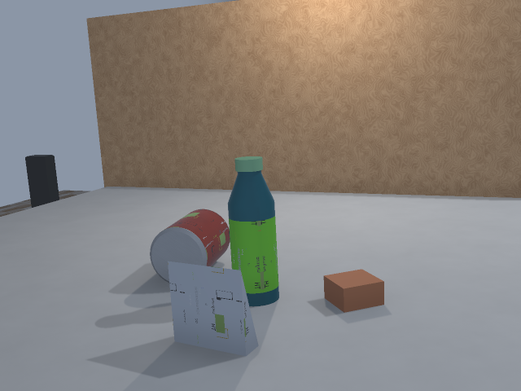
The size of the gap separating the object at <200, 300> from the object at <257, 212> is 81 mm.
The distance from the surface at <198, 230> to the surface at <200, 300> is 188 mm.
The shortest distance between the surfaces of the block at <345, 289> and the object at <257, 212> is 51 mm.
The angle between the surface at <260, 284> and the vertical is 0°.
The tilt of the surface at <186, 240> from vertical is 1°.
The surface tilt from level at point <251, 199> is 68°.
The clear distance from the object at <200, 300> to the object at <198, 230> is 132 mm.
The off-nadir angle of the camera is 79°.
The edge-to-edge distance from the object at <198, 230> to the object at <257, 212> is 49 mm.
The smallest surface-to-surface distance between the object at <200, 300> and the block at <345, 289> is 112 mm.
